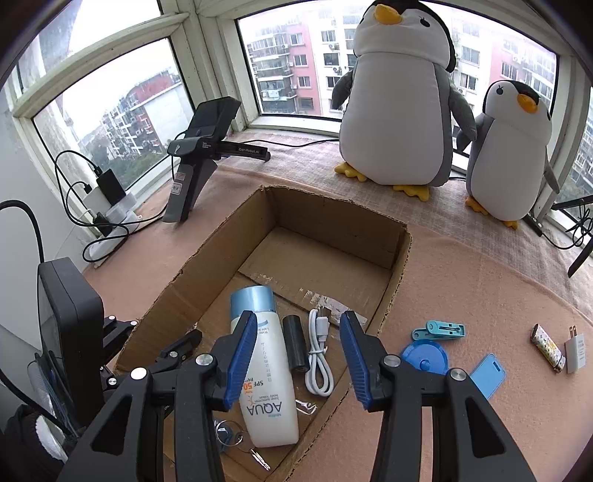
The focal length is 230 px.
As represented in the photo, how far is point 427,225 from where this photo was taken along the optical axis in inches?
10.37

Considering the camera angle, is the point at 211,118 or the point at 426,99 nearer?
the point at 426,99

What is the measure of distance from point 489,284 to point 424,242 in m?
0.100

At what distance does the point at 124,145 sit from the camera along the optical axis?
358mm

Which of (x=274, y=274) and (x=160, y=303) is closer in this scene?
(x=160, y=303)

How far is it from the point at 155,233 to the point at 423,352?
41.0cm

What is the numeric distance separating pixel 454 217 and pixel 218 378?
1.086 ft

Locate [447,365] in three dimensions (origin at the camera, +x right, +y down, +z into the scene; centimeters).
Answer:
(13.3, 9.6, 15.4)

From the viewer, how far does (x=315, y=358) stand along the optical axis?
0.178 meters

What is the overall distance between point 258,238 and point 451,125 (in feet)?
0.996

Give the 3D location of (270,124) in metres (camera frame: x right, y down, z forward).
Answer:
(-0.067, -0.324, 0.485)

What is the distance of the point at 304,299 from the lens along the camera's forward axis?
8.76 inches

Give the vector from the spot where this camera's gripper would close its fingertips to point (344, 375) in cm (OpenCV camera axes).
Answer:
(3.8, 6.1, 4.0)

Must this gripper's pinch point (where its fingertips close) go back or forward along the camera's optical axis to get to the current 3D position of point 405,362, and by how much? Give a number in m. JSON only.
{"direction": "back", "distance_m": 0.056}

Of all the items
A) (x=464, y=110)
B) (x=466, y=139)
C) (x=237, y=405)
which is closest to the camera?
(x=237, y=405)

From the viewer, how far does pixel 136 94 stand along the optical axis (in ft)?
1.030

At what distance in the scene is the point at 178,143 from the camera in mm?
294

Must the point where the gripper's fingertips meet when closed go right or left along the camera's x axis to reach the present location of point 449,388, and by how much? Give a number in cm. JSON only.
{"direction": "right", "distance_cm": 5.2}

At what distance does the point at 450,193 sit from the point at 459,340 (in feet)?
0.764

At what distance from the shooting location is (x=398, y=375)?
0.067 m

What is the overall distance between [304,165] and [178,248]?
0.250 metres

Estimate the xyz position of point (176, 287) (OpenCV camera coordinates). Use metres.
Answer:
(-0.114, 0.029, 0.194)

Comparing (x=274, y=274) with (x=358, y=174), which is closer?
(x=274, y=274)

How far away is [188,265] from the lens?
0.199m

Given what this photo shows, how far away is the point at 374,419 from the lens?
5.95 inches

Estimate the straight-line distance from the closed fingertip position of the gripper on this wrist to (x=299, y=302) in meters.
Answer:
0.093

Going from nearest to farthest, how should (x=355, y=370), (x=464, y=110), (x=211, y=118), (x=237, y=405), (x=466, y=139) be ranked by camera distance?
1. (x=355, y=370)
2. (x=237, y=405)
3. (x=464, y=110)
4. (x=466, y=139)
5. (x=211, y=118)
